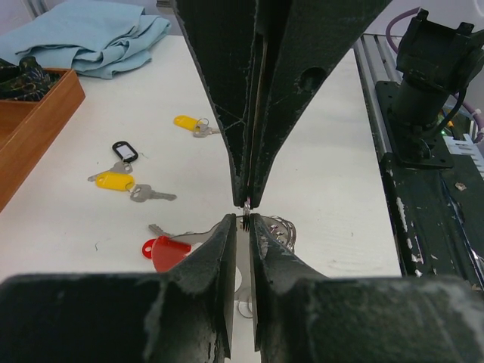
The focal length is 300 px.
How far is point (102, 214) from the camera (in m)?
0.33
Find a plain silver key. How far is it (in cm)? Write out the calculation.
Pixel: (141, 193)
Endpoints: (131, 193), (170, 193)
Apparent size = 170 - 131 = 39 px
True size ≈ 4.6 cm
Distance from the camera = focal length × true size / apparent size = 300 × 4.6 / 39 = 35.4 cm
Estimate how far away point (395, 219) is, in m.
0.33
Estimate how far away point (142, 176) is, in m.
0.36
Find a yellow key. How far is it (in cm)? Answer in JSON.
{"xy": [108, 181], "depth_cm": 35.3}
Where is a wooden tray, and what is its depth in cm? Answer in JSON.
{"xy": [31, 125], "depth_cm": 36.1}
